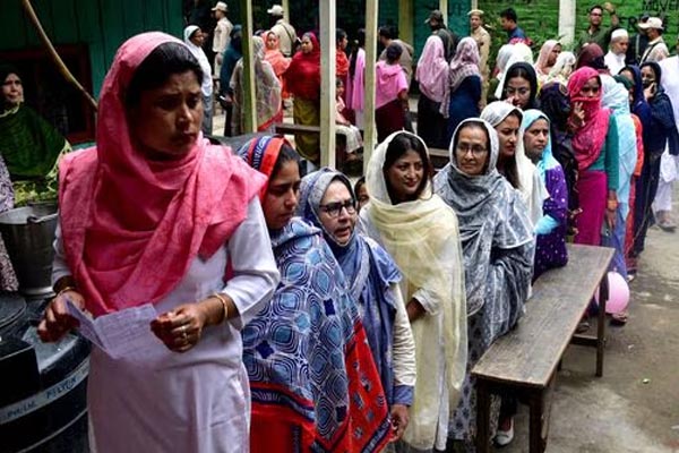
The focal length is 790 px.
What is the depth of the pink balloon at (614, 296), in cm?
555.5
